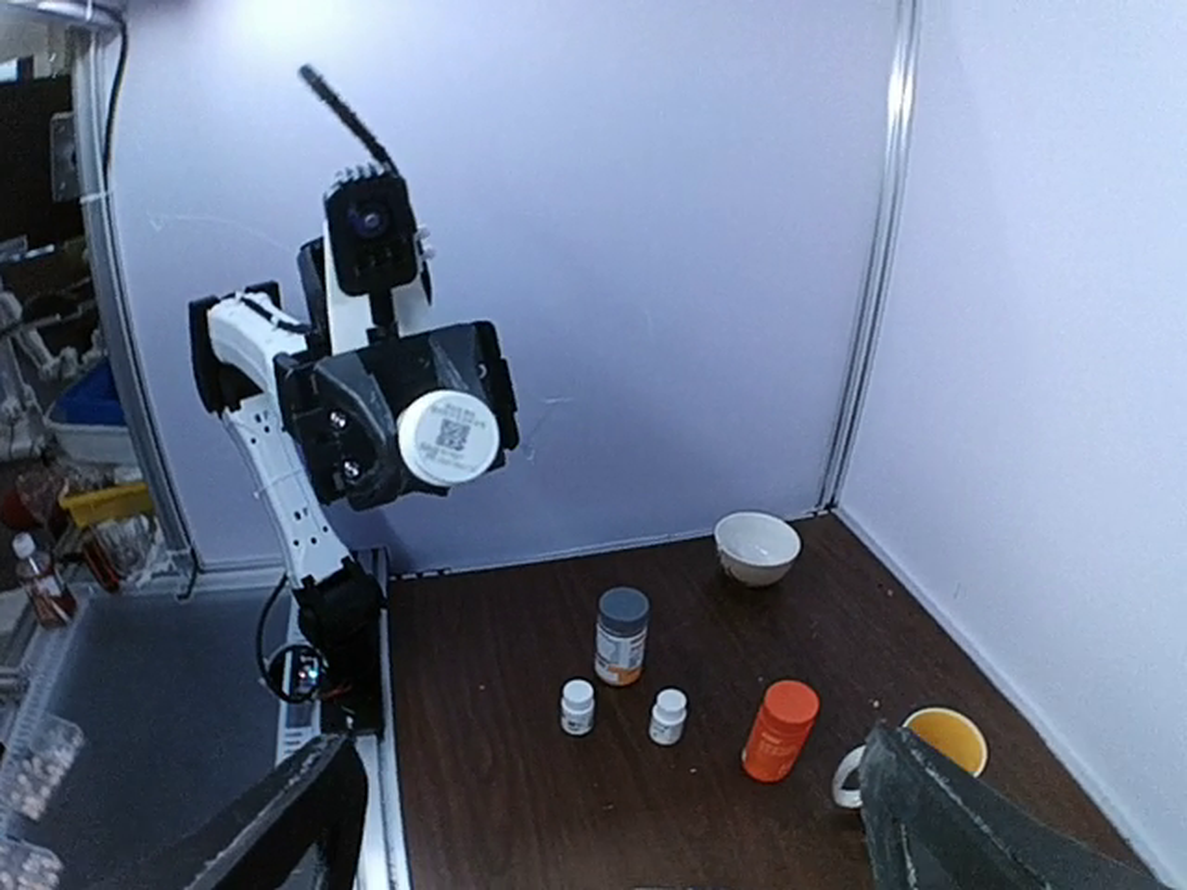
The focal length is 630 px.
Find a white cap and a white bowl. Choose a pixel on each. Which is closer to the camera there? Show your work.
White cap: at (447, 436), depth ≈ 17.2 cm
White bowl: at (755, 542), depth ≈ 84.3 cm
Comparison: 17.2 < 84.3
Answer: white cap
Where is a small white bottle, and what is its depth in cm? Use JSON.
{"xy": [670, 712], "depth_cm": 57.6}
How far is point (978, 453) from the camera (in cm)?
72.2
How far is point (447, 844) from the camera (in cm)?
48.1
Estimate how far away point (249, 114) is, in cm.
54.0
